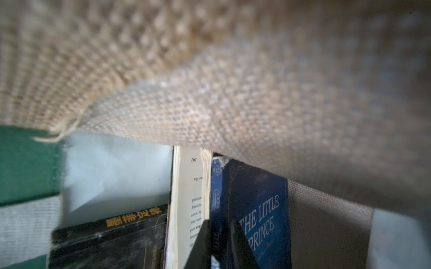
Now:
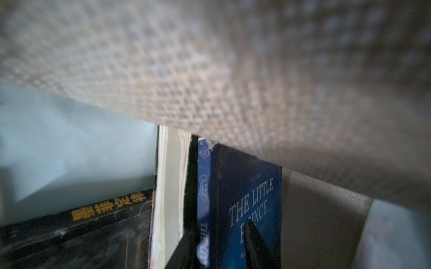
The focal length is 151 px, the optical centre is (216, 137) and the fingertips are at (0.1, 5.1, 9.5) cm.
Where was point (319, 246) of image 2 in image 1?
[332, 267]
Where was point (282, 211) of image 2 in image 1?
[291, 229]
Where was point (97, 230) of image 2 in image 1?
[124, 236]
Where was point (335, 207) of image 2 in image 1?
[343, 224]
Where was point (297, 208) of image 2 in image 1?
[305, 226]
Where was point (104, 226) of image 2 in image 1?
[129, 233]
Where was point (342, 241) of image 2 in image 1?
[354, 261]
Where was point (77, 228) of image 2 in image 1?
[110, 233]
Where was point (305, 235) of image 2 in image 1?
[316, 254]
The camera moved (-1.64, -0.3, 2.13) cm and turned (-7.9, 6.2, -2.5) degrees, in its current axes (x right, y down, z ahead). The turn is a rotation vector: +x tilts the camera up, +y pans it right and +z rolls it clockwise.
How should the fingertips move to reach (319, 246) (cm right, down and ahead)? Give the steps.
Match in image 1: (332, 267)
Lens distortion: small
With the camera's turn undone = (332, 267) rotated by (7.9, -6.2, 2.5) degrees = (294, 231)
Disparity in x = 294 - 319 = -25 px
Pixels from centre = 294 - 216 = 78 px
Depth = (focal length × move right - pixels from centre × move ahead) / disparity = (151 × (-1.64) - 78 × 2.13) / (-25) = (-247.64 - 166.14) / (-25) = -413.78 / (-25) = 16.6 cm
Right of the camera ≈ 11.4 cm
Down from the camera ≈ 11.2 cm
Offset = (right, down, depth) - fingertips = (11.4, 11.2, 16.6) - (0.1, 5.1, 9.5) = (11.3, 6.1, 7.1) cm
Is that point where the fingertips would close? no
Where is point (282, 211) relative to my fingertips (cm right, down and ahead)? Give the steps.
Match in image 1: (291, 229)
Lens distortion: small
With the camera's turn undone = (291, 229) rotated by (7.9, -6.2, 2.5) degrees = (264, 202)
Disparity in x = 264 - 282 = -18 px
Pixels from centre = 264 - 216 = 48 px
Depth = (focal length × move right - pixels from centre × move ahead) / disparity = (151 × (-1.64) - 48 × 2.13) / (-18) = (-247.64 - 102.24) / (-18) = -349.88 / (-18) = 19.4 cm
Right of the camera ≈ 8.5 cm
Down from the camera ≈ 8.8 cm
Offset = (right, down, depth) - fingertips = (8.5, 8.8, 19.4) - (0.1, 5.1, 9.5) = (8.4, 3.7, 9.9) cm
Is that point where the fingertips would close? no
